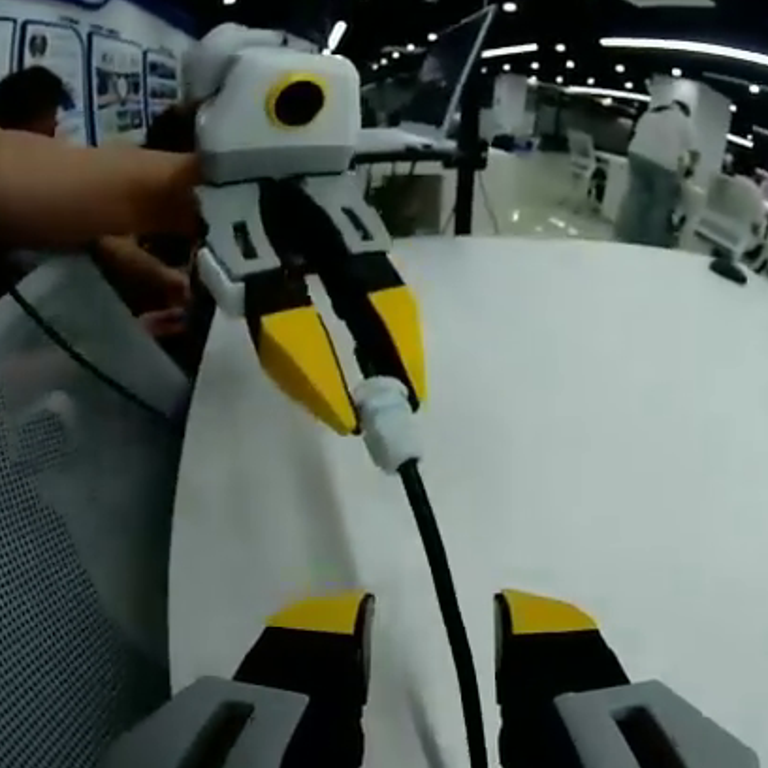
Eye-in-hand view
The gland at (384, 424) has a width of 19 millimeters.
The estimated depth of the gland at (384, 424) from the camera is 128 millimeters.
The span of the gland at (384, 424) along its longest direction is 31 millimeters.
